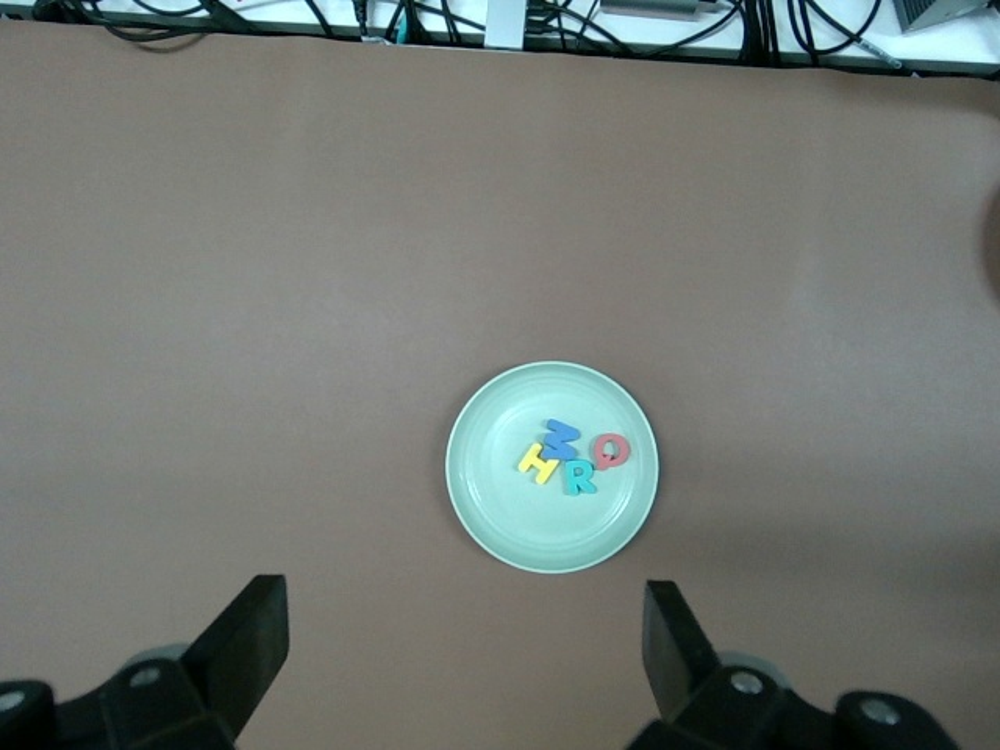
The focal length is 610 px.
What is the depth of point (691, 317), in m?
0.595
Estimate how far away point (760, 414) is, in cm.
59.0
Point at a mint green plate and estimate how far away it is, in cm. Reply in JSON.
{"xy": [542, 530], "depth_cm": 58.9}
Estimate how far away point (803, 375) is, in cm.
58.9
